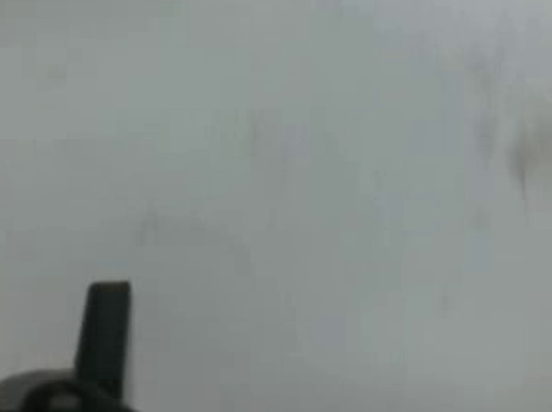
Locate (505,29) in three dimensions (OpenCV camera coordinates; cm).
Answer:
(10.5, -8.1, 53.5)

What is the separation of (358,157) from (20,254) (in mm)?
156

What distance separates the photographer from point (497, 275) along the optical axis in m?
0.520

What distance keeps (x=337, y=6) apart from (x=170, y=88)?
3.38 inches

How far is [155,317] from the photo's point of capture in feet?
1.656

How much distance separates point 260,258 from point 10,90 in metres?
0.135

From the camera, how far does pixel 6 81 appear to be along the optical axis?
1.678 feet

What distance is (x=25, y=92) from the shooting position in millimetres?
512

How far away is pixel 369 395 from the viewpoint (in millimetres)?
509

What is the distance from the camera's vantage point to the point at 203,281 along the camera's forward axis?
50.9 cm

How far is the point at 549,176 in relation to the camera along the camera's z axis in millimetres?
528

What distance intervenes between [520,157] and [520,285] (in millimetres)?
57

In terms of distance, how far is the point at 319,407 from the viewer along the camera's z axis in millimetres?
506

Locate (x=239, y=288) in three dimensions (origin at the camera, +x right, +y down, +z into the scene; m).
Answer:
(-0.016, 0.036, 0.509)

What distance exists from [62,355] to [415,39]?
21.3 centimetres

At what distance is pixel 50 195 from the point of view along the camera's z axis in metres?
0.507

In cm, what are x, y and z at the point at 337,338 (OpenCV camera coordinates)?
(2.6, 5.7, 51.0)

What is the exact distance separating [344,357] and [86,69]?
0.171 m
